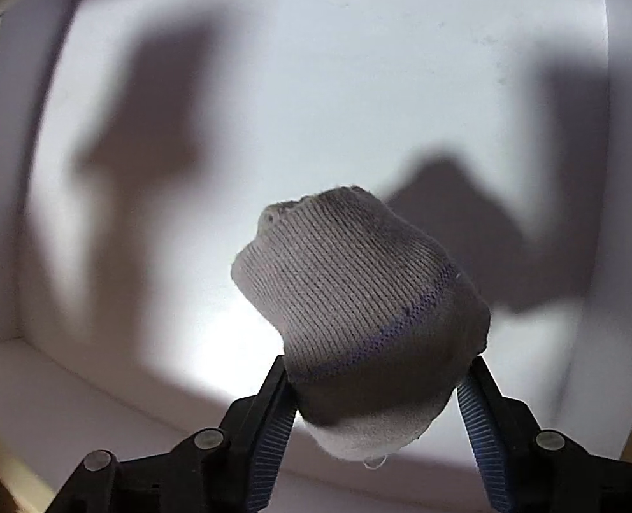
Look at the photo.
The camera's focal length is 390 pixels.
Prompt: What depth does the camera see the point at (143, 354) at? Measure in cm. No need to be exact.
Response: about 26 centimetres

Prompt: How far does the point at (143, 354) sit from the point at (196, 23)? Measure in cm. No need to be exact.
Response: about 23 centimetres

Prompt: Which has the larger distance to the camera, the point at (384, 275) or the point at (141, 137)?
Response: the point at (141, 137)

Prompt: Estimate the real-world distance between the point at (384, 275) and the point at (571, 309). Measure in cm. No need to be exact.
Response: about 14 centimetres

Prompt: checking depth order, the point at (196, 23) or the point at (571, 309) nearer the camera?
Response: the point at (571, 309)

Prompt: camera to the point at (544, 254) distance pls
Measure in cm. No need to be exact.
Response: about 17 centimetres

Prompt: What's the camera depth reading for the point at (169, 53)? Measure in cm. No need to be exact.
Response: about 23 centimetres

